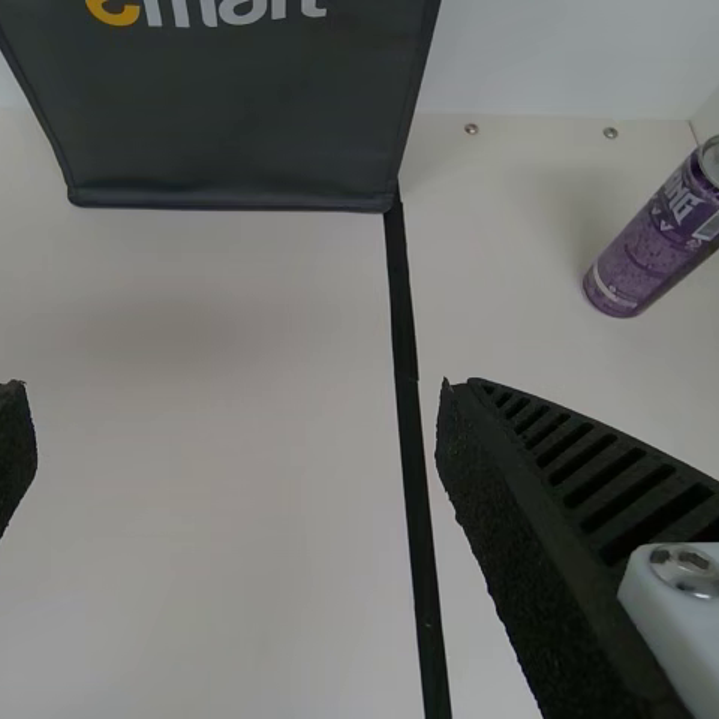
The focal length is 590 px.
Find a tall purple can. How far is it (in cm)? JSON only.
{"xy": [659, 249], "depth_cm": 41.6}
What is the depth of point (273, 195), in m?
0.530
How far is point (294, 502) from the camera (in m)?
0.431
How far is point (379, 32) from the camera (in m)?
0.391
